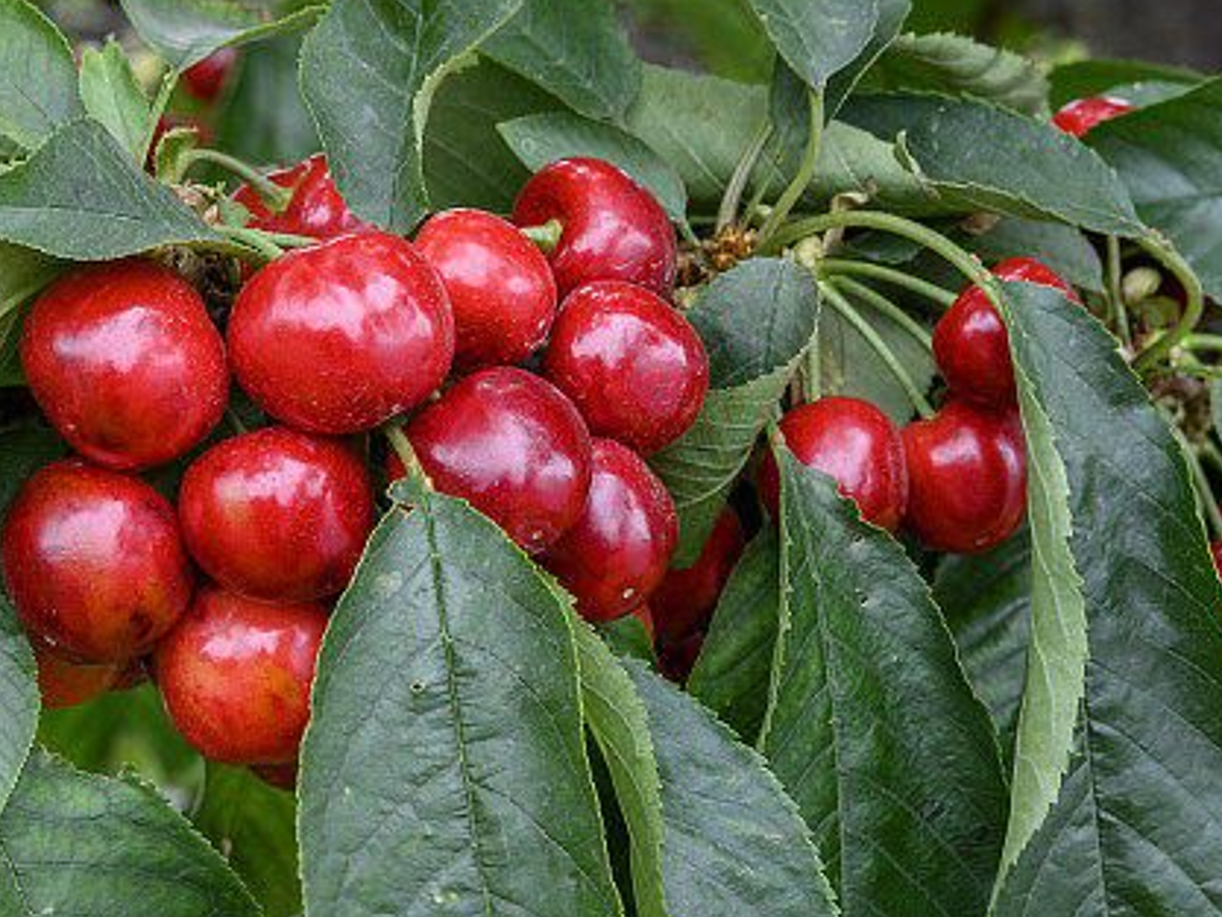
What would you say the width of the cherry at <341, 332> is? Reply in plain English.
The breadth of the cherry at <341, 332> is about 2.3 cm.
